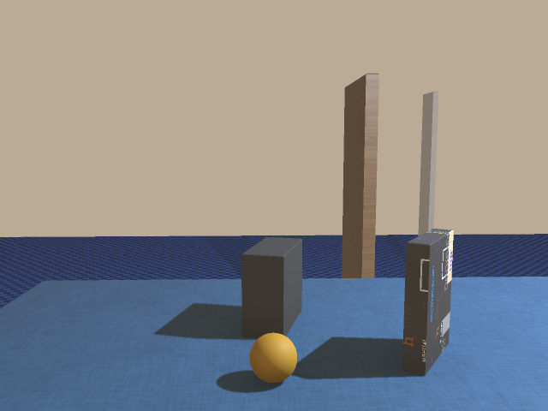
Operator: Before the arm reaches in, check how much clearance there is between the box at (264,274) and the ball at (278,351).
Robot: Roughly 67 mm.
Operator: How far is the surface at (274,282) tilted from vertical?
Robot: Roughly 0 deg.
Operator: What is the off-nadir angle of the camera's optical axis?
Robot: Roughly 83 deg.
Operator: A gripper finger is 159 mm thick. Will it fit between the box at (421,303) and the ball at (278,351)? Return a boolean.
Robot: False
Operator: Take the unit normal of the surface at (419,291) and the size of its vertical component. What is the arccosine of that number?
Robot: Roughly 90 deg.
